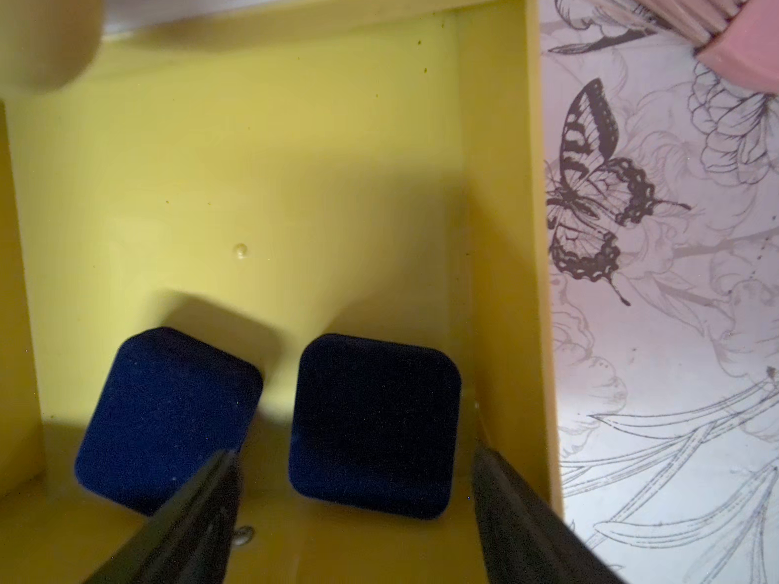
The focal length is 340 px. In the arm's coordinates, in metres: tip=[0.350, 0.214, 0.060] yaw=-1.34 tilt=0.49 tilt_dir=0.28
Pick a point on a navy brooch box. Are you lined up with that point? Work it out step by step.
Navy brooch box: at (373, 426)
Where the gripper would land: (359, 431)
Offset right in the picture ≈ 0.005 m
Offset up in the picture ≈ 0.001 m
Picture right, in the arm's axes = (cos(yaw), sin(yaw)) = (cos(-1.34), sin(-1.34)) = (0.229, -0.973)
Picture up, in the arm's axes = (-sin(yaw), cos(yaw)) = (0.973, 0.229)
Move = offset right · picture right + offset up · picture up = 0.005 · (0.229, -0.973) + 0.001 · (0.973, 0.229) = (0.002, -0.005) m
Goal = tip + move = (0.350, 0.214) + (0.002, -0.005) = (0.352, 0.209) m
Length of the move = √(0.002² + (-0.005)²) = 0.005 m
Lined up (within 0.02 m)? 0.005 < 0.02, so yes
